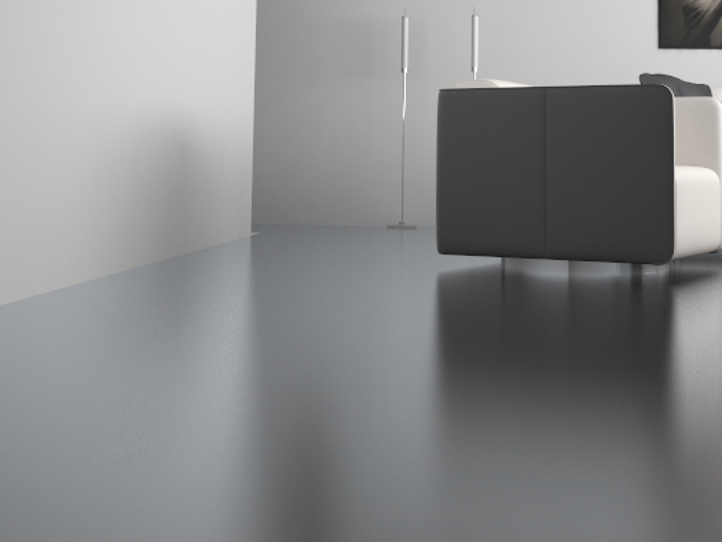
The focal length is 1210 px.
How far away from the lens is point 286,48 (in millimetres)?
7899

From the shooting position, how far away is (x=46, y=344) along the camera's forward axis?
2.48 m

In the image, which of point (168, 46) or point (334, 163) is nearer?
point (168, 46)

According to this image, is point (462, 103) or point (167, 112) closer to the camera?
point (462, 103)

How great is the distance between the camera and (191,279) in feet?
12.9

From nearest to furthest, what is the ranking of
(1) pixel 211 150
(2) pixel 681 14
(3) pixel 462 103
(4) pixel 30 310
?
(4) pixel 30 310 → (3) pixel 462 103 → (1) pixel 211 150 → (2) pixel 681 14

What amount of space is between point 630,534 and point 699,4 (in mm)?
6958

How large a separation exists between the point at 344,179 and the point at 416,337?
537 centimetres

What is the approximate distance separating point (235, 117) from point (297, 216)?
1.98 metres

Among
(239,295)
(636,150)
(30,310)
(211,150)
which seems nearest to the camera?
(30,310)

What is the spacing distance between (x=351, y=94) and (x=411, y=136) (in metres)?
0.49

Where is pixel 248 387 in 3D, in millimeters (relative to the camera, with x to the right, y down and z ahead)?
(-180, 182, 2017)

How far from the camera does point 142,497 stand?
136cm

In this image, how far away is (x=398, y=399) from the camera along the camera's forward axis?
1917 mm

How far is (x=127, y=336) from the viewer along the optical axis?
2604 mm

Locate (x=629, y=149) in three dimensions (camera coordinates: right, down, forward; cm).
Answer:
(92, -41, 412)

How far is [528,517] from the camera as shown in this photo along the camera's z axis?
1.28 m

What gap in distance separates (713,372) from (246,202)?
4449 mm

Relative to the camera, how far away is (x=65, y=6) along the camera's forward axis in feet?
11.4

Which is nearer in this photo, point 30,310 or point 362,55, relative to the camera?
point 30,310

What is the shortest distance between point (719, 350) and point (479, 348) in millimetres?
485

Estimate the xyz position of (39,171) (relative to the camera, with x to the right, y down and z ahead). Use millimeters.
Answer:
(-884, -276, 3367)

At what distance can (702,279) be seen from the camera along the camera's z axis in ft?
13.4
